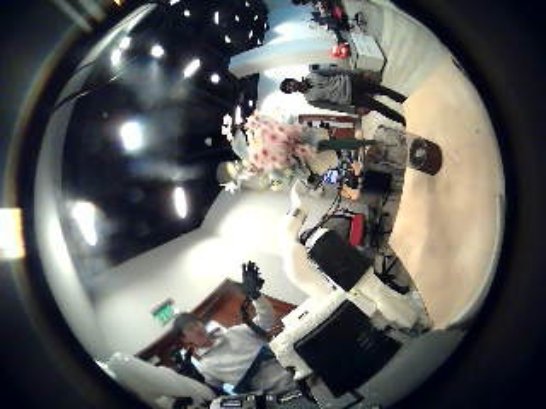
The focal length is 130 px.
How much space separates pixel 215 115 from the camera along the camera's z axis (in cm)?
298.2

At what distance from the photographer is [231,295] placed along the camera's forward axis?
1.476m

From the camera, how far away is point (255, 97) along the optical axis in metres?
4.015

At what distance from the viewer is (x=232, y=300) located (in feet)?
4.616

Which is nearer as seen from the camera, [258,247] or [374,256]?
[374,256]

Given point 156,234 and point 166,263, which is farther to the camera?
point 156,234

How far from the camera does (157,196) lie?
2.139 m

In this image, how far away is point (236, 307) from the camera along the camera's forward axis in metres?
1.320

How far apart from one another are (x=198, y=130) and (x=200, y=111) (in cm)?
49.8

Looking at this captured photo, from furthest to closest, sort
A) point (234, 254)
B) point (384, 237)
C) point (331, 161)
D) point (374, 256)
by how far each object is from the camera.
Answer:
point (234, 254), point (384, 237), point (374, 256), point (331, 161)

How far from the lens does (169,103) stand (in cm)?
177.6

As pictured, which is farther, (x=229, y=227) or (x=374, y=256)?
(x=229, y=227)

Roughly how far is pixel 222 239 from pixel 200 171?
1.854 m

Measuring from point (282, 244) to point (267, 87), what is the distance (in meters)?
5.482

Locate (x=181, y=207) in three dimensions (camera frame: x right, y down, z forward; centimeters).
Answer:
(-165.8, 10.4, 215.5)

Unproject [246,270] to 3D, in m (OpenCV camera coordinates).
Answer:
(-0.143, 0.436, 0.753)

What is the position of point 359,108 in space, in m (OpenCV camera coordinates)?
(0.944, -0.981, 0.970)

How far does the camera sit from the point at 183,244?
2.285m

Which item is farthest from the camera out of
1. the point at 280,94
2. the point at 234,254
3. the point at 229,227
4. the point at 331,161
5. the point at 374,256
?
the point at 280,94

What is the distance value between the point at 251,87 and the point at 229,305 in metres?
6.127

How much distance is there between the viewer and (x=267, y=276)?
174.2 cm

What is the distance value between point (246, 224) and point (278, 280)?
4.328ft

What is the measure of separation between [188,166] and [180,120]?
43.14 inches
